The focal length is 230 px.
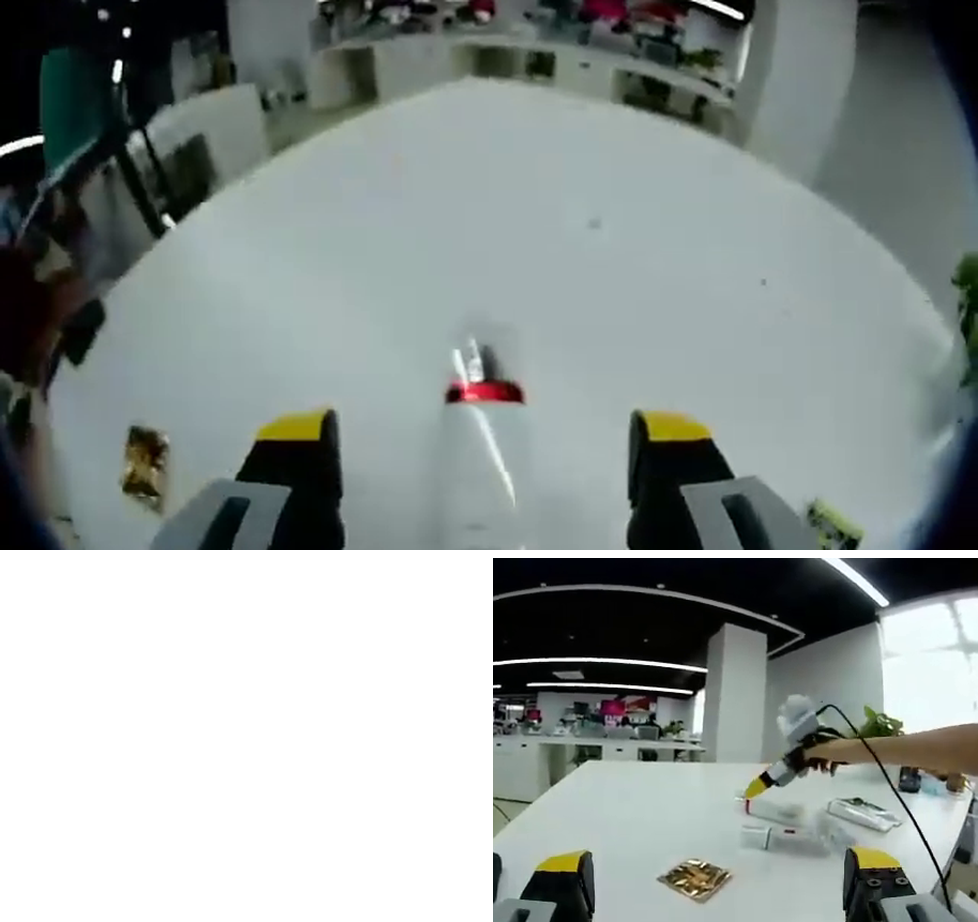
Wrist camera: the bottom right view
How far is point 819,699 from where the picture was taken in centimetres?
313.4

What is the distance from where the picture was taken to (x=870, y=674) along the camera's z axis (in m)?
2.320

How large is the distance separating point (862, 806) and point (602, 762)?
105.2cm

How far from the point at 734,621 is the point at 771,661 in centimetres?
136.0

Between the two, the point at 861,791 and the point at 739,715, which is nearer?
the point at 861,791

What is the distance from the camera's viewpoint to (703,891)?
195 mm

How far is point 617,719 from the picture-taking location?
14.932 feet

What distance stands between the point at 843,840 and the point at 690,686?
5.391m

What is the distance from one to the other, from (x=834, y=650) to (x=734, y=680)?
153.4cm

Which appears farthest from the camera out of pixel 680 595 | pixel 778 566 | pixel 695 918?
pixel 680 595

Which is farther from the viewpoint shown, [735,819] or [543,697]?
[543,697]

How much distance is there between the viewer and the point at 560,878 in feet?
0.187

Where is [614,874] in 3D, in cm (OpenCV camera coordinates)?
(-13.3, 15.2, 19.4)

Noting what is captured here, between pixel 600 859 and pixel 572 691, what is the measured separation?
576.0 centimetres

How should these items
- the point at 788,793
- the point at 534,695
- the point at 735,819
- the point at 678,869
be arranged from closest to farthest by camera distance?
the point at 678,869 < the point at 735,819 < the point at 788,793 < the point at 534,695

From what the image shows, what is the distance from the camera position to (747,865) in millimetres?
257

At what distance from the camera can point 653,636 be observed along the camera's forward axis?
3.567m

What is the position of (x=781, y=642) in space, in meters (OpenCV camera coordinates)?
(0.832, -1.691, 3.650)

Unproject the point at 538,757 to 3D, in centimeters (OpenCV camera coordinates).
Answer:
(-220.3, 17.8, 181.5)

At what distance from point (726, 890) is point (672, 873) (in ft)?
0.221

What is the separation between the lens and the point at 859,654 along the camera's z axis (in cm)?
244.3

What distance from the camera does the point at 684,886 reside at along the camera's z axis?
20.0 centimetres

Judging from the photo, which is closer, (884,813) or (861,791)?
(884,813)
